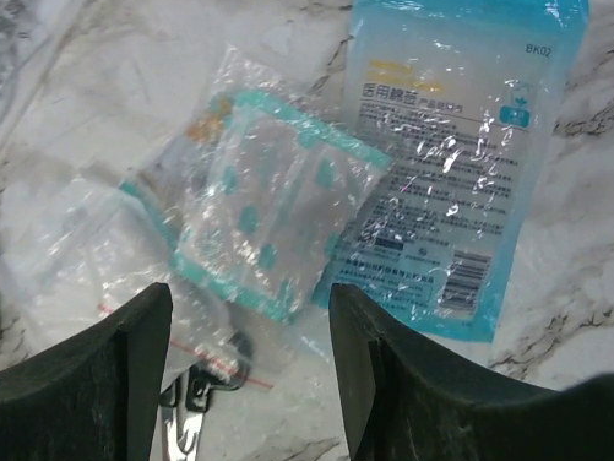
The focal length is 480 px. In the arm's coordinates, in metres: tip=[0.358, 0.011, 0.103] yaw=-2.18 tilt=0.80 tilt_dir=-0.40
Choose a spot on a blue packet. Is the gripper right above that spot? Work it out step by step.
Blue packet: at (458, 65)
Spot straight below the gripper: (282, 260)
Offset right in the picture ≈ 0.073 m
Offset up in the picture ≈ 0.083 m
Picture right, in the arm's axes = (cos(yaw), sin(yaw)) = (cos(-2.18), sin(-2.18)) = (-0.572, -0.820)
Picture up, in the arm's axes = (-sin(yaw), cos(yaw)) = (0.820, -0.572)
Move = offset right * picture right + offset up * picture up = 0.073 * (-0.572, -0.820) + 0.083 * (0.820, -0.572) = (0.026, -0.107) m
Target = tip + move = (0.358, 0.011) + (0.026, -0.107) = (0.384, -0.096) m
Distance to move = sqrt(0.026^2 + (-0.107)^2) = 0.110 m
Lined up (within 0.02 m)? 0.110 >= 0.02, so no
